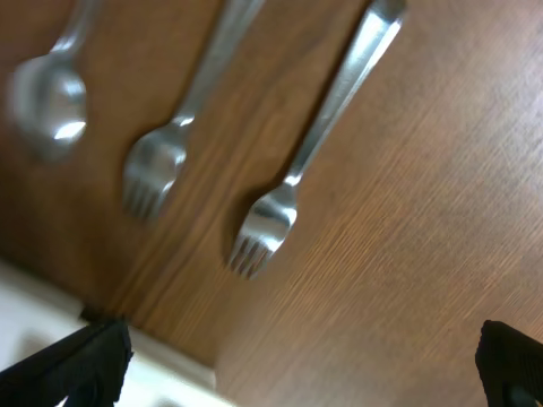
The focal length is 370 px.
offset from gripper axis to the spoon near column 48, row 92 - 14.7 cm to the left, 4.2 cm up
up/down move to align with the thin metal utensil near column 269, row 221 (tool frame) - 3.6 cm down
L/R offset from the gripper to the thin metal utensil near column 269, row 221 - 2.0 cm to the left
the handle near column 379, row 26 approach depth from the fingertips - 15.1 cm
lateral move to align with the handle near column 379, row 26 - 4.3 cm to the right
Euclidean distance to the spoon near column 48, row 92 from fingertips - 21.1 cm
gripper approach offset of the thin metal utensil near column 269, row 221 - 13.4 cm
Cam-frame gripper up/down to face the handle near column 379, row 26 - Up
